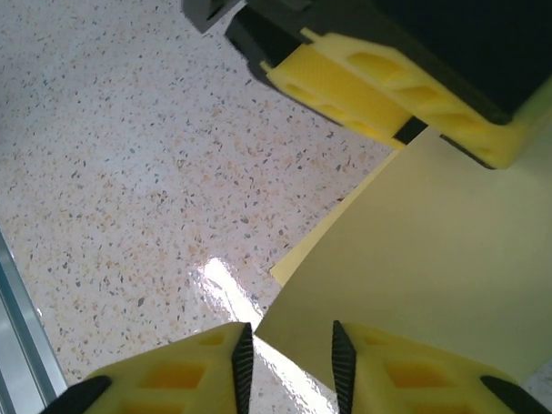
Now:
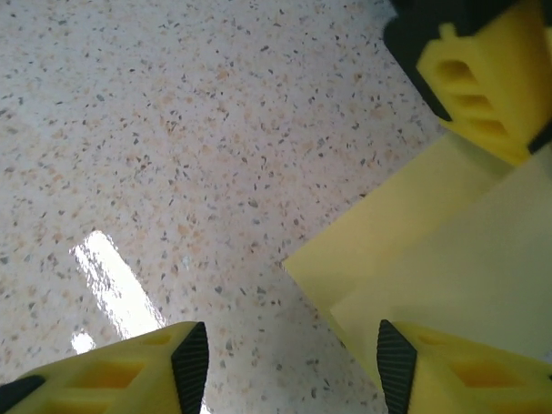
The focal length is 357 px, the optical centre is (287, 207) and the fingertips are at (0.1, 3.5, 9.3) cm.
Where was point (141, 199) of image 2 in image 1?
[162, 227]
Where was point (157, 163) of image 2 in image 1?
[172, 196]
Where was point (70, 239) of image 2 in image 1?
[116, 264]
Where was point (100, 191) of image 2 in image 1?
[134, 224]
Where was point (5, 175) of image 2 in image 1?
[77, 220]
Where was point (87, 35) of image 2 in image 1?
[123, 103]
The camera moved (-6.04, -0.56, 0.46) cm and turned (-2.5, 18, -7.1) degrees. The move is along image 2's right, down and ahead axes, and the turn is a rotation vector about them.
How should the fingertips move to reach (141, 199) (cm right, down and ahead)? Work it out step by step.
Match in image 1: (162, 227)
Lens distortion: small
Corrected for the turn = (162, 227) rotated by (2.5, -18, 7.1) degrees = (15, 187)
Shift in x = 15 − 141 = -126 px
Pixels from centre = 15 − 287 = -272 px
Depth = (focal length × move right − pixels from centre × move ahead) / shift = (357 × (-6.04) − (-272) × 0.46) / (-126) = (-2156.28 − (-125.12)) / (-126) = -2031.16 / (-126) = 16.1 cm
Right of the camera = (x − centre x) × depth / focal length = (141 − 287) × 16.1 / 357 = -6.6 cm
Down from the camera = (y − centre y) × depth / focal length = (199 − 207) × 16.1 / 357 = -0.4 cm
Offset = (right, down, depth) − fingertips = (-6.6, -0.4, 16.1) − (0.1, 3.5, 9.3) = (-6.7, -3.9, 6.8) cm
Between the fingers? no
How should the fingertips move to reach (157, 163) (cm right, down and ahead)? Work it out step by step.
Match in image 1: (172, 196)
Lens distortion: small
Corrected for the turn = (172, 196) rotated by (2.5, -18, 7.1) degrees = (33, 153)
Shift in x = 33 − 157 = -124 px
Pixels from centre = 33 − 287 = -254 px
Depth = (focal length × move right − pixels from centre × move ahead) / shift = (357 × (-6.04) − (-254) × 0.46) / (-124) = (-2156.28 − (-116.84)) / (-124) = -2039.44 / (-124) = 16.4 cm
Right of the camera = (x − centre x) × depth / focal length = (157 − 287) × 16.4 / 357 = -6.0 cm
Down from the camera = (y − centre y) × depth / focal length = (163 − 207) × 16.4 / 357 = -2.0 cm
Offset = (right, down, depth) − fingertips = (-6.0, -2.0, 16.4) − (0.1, 3.5, 9.3) = (-6.1, -5.5, 7.1) cm
Between the fingers? no
